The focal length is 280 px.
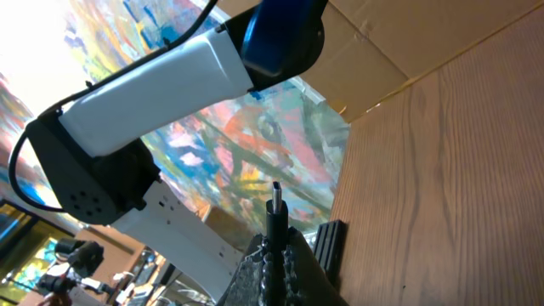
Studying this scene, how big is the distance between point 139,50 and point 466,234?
3.321 ft

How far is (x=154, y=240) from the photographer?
350mm

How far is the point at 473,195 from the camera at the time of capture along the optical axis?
0.369 meters

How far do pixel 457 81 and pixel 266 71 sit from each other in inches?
19.69

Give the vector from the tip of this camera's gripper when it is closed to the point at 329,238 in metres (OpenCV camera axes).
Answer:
(0.118, 0.136, 0.445)

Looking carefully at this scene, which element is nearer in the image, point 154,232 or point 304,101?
point 154,232

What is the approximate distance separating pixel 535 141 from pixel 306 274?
0.429 m

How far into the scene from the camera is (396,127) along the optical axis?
60.7 centimetres

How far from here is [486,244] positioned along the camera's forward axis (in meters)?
0.320

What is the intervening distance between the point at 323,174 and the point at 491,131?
2.271 feet

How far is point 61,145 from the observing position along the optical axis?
253 millimetres

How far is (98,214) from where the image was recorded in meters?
0.303

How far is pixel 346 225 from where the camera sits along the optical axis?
0.550m

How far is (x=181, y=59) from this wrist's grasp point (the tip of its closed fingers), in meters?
0.174

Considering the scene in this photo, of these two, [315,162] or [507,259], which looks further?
[315,162]

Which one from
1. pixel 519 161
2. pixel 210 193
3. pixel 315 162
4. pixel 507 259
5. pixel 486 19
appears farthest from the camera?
pixel 210 193

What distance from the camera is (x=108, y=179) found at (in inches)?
11.66

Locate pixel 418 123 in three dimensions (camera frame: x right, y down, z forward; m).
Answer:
(0.302, -0.056, 0.555)

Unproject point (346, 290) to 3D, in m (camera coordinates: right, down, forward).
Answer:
(0.127, 0.229, 0.453)

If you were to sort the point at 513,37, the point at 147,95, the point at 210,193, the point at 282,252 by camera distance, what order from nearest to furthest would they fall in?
1. the point at 282,252
2. the point at 147,95
3. the point at 513,37
4. the point at 210,193

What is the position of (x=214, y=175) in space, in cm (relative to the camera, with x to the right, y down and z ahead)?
(-27.7, 12.2, 139.9)

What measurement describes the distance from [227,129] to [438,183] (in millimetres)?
799

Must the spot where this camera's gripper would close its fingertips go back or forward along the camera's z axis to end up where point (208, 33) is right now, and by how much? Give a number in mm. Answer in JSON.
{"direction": "forward", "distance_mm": 111}

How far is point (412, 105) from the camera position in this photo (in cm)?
60.8

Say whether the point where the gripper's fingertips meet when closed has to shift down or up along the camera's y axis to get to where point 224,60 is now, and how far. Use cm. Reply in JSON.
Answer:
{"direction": "up", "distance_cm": 10.4}

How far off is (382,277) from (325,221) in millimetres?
937

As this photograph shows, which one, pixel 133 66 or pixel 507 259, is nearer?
pixel 133 66
